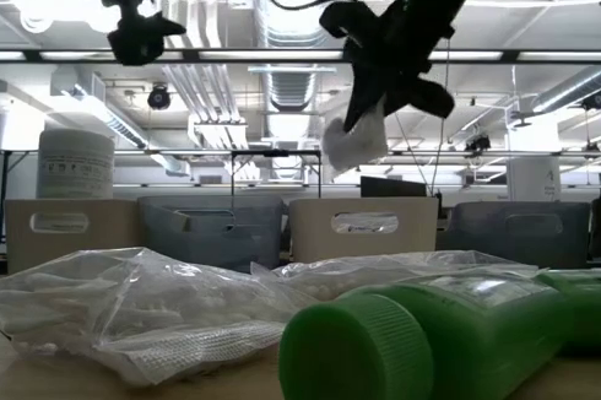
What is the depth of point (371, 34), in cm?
37.5
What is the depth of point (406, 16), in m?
0.406
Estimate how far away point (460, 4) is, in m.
0.407
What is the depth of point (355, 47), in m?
0.480
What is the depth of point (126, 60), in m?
0.500
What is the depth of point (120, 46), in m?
0.489
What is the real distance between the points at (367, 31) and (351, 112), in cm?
9.1
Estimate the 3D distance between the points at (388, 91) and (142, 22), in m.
0.295
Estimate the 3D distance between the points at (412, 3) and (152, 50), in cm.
32.9
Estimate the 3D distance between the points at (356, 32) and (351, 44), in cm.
11.6
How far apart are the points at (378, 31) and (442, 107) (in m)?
0.130
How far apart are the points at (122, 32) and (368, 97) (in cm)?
30.9
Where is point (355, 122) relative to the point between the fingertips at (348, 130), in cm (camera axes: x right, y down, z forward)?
0.5, -0.7, -1.3
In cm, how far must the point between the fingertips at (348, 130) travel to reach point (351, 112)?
2.1
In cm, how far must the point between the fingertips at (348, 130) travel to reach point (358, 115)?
2.3
